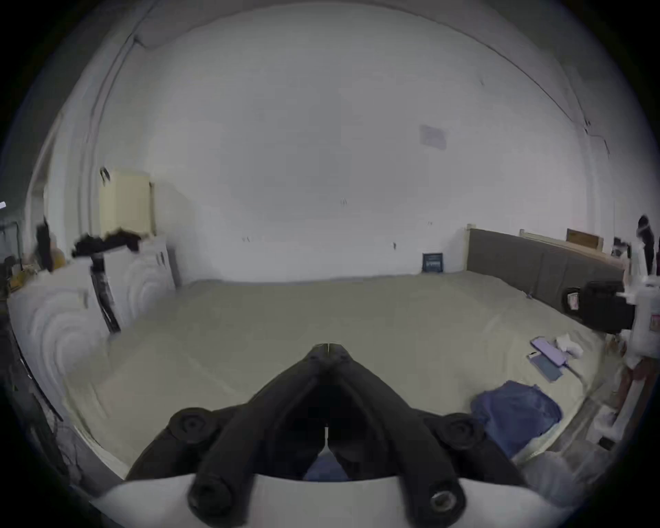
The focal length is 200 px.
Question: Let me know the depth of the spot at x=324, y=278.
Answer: Approx. 1.232 meters

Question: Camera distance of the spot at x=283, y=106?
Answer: Approx. 0.985 meters

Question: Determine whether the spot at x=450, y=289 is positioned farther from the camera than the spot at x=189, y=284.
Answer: No

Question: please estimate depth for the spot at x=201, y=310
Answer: Approx. 0.750 meters

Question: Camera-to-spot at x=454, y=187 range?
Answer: Approx. 1.174 meters

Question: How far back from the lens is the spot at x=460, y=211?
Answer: Approx. 1.218 meters

